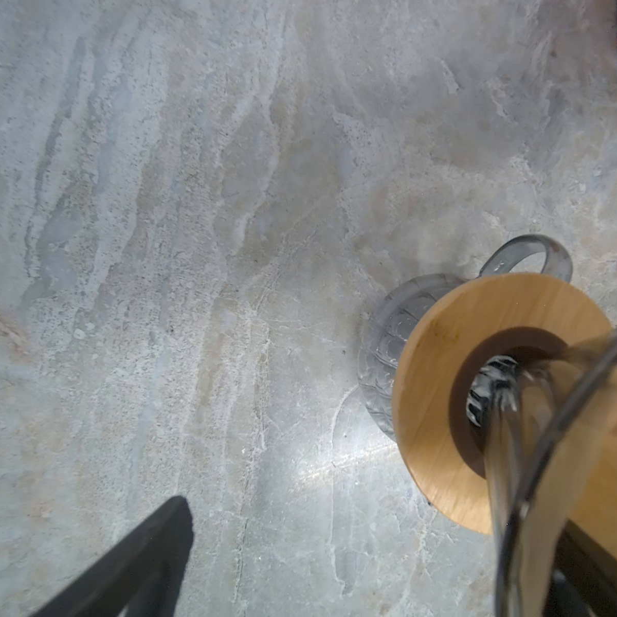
[request] need to line the fingers up with the dripper at [430, 374], which way, left or right? Answer in a sentence.
[reply] For the dripper at [430, 374], it's right.
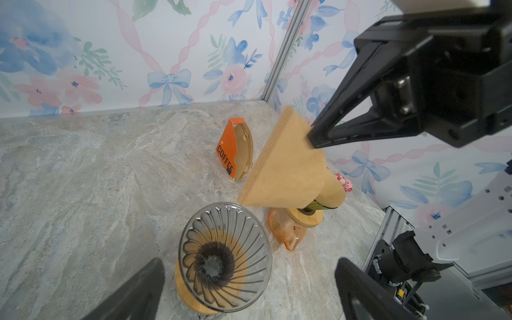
[request] need to line the fingers up with the dripper at [225, 255], which way, left or right? Answer in a sentence.
[reply] For the dripper at [225, 255], it's left.
